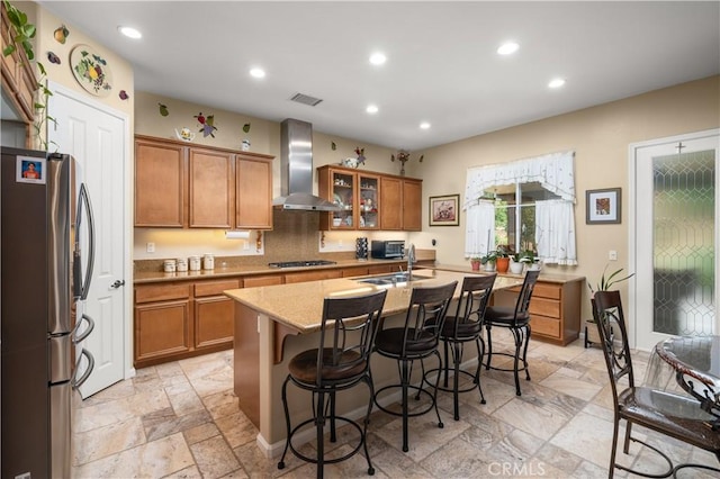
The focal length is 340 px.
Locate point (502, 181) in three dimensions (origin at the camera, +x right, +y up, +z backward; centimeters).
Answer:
(216, 88, -514)

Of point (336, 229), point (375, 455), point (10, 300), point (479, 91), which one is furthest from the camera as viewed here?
point (336, 229)

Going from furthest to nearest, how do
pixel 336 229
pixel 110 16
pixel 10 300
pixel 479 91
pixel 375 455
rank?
pixel 336 229 → pixel 479 91 → pixel 110 16 → pixel 375 455 → pixel 10 300

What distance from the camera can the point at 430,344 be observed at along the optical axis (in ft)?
7.41

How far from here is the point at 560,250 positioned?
4539 mm

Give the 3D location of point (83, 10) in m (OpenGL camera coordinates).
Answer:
(-2.02, 1.68, -2.48)

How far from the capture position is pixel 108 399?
2.80m

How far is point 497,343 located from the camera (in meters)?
4.20

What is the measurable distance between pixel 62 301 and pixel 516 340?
3.21 meters

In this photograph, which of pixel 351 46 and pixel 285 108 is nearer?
pixel 351 46

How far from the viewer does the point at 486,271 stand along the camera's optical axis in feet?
16.3

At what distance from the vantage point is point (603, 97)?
3959mm

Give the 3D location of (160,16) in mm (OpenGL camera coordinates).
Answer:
(-1492, 1669, -2533)

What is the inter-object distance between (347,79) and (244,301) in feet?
8.30

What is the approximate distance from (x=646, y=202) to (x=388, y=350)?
3703mm

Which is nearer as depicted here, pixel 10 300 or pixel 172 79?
pixel 10 300

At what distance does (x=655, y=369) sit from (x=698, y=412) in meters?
0.37

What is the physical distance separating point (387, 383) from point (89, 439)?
6.92 feet

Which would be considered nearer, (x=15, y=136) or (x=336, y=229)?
(x=15, y=136)

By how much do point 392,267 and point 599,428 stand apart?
3479 millimetres

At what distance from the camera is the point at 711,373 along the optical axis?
1597 mm

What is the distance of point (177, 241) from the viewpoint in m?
4.12

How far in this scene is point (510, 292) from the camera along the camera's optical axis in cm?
477
